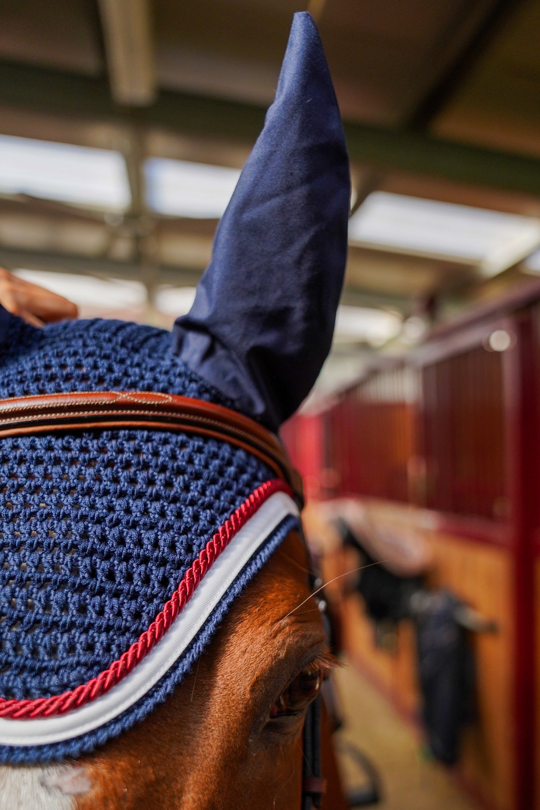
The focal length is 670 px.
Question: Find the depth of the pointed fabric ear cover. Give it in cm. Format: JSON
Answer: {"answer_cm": 31.9}

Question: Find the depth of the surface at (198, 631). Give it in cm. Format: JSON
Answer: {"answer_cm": 28.3}

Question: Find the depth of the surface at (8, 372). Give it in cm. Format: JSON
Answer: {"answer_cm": 32.3}

